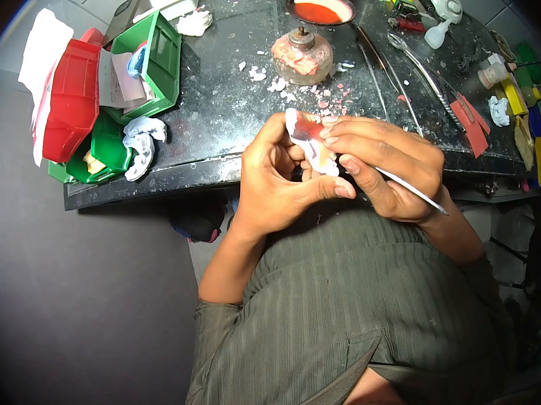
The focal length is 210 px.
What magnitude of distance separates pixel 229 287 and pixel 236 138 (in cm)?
22.4

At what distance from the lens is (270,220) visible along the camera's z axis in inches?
8.10

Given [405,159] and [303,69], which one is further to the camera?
[303,69]

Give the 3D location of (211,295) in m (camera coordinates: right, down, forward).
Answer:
(-0.101, 0.158, 0.319)

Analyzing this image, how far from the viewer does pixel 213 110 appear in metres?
0.263

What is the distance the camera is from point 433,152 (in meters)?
0.125

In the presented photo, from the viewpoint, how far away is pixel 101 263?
495mm

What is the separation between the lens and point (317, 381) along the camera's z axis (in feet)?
0.450

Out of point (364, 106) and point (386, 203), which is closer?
point (386, 203)

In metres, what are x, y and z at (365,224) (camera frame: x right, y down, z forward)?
(0.122, 0.027, 0.249)

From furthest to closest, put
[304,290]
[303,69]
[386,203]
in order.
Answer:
[304,290] → [303,69] → [386,203]

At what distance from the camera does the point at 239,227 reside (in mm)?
234

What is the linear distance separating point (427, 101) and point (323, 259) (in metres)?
0.284

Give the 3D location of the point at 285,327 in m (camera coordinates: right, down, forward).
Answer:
(0.016, 0.134, 0.195)

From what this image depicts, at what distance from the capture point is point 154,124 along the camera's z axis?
9.97 inches

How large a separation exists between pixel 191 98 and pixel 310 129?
0.639 feet

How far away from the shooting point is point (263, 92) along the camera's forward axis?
0.830 ft

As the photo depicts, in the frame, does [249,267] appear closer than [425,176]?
No

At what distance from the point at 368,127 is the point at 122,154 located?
0.338m

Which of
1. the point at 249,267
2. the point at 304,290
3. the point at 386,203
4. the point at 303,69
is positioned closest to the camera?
the point at 386,203

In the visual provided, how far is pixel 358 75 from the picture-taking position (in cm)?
23.4

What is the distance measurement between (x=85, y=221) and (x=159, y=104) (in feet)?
2.021

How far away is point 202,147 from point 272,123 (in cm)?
12.5
